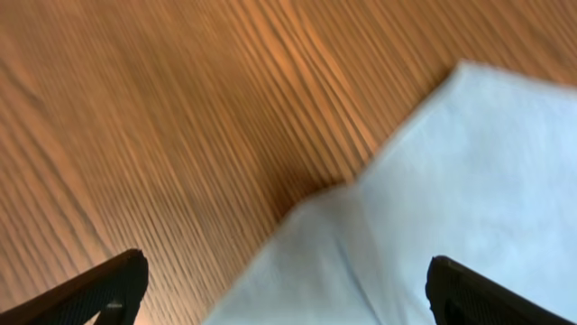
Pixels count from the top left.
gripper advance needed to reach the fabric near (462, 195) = 7.1 cm.
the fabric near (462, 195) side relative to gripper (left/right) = Right.
